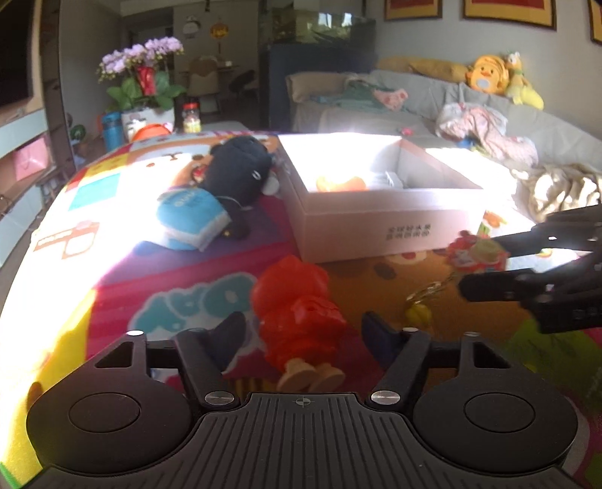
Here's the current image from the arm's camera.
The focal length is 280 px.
I'm wondering how far the blue pouch located at [188, 218] is from the red bear toy located at [297, 319].
=> Approx. 15.3 cm
From the camera's viewpoint, is the black plush located at [237, 169] closer in than the red bear toy located at [297, 319]? Return a boolean.
=> False
Would you say the point at [222, 257] lies more than 20 cm from where the camera is? Return a boolean.
=> True
quick check: the point at [357, 139] or the sofa located at [423, 99] closer to cam?
=> The point at [357, 139]
